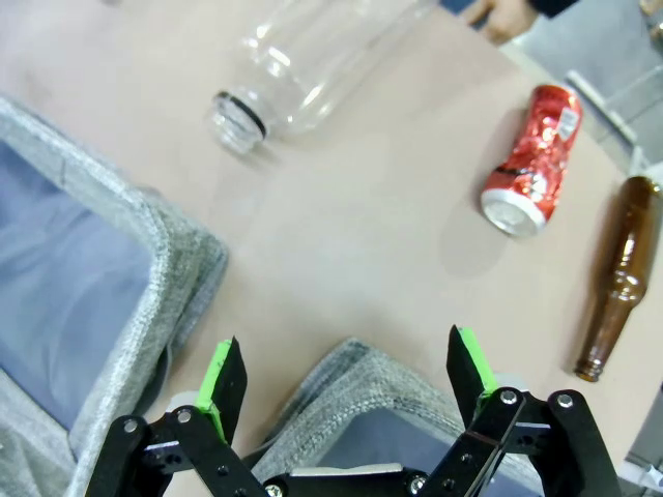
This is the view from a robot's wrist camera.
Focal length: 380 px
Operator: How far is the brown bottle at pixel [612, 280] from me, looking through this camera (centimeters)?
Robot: 25.4 centimeters
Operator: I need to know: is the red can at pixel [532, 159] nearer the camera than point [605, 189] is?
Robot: yes
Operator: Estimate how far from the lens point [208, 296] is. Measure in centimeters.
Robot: 23.5 centimeters
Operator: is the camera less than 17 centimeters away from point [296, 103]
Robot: no
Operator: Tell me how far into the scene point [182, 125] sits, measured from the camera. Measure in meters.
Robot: 0.249 meters
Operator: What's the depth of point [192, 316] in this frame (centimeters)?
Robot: 23.2 centimeters
